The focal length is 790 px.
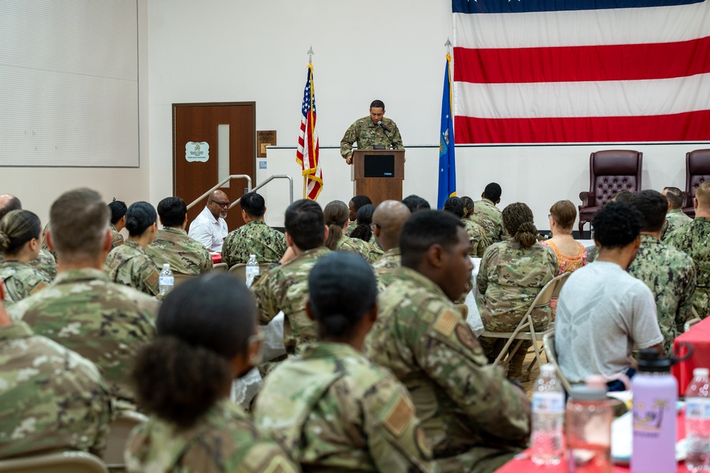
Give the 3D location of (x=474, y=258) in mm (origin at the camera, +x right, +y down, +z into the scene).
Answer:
(887, 164, 5891)

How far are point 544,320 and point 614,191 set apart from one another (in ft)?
19.9

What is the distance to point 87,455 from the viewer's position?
1.74 metres

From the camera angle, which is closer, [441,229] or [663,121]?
[441,229]

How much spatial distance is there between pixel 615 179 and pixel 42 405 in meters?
9.41

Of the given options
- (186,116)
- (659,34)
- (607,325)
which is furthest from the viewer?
(186,116)

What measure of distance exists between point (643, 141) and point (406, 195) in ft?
10.8

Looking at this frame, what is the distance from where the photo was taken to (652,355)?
1625 mm

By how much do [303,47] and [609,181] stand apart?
4.93 metres

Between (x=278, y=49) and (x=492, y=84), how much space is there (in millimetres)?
3321

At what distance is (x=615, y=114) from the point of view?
1079 cm

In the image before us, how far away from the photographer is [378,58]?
11.8 metres

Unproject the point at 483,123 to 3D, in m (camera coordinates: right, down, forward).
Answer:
(1.81, -1.59, 11.18)

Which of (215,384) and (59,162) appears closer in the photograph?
(215,384)

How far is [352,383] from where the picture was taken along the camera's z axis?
4.91 ft

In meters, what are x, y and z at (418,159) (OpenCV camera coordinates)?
(0.88, -1.07, 11.05)

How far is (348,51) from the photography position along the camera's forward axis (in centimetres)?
1184

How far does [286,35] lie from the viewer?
12.1 m

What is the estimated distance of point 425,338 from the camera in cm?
190

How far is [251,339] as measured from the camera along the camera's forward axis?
1.39 metres

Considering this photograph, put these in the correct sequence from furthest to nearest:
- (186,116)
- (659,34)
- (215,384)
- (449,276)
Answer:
(186,116) → (659,34) → (449,276) → (215,384)

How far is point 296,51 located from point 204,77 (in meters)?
1.64

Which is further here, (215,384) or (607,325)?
(607,325)
